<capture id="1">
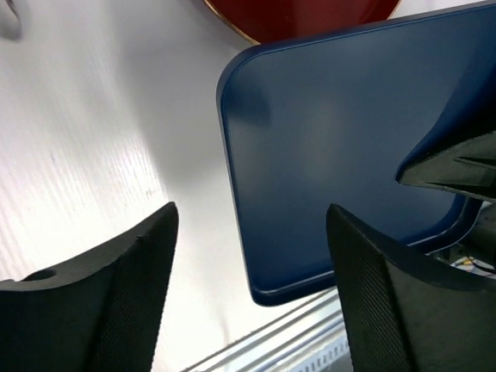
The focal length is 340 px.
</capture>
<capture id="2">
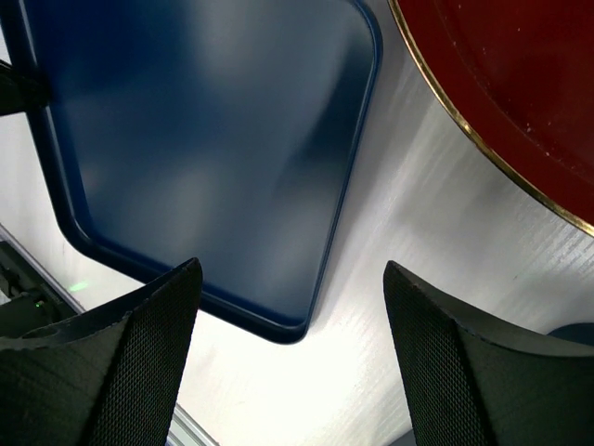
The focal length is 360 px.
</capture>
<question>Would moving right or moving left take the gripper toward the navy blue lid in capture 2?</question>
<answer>Left</answer>
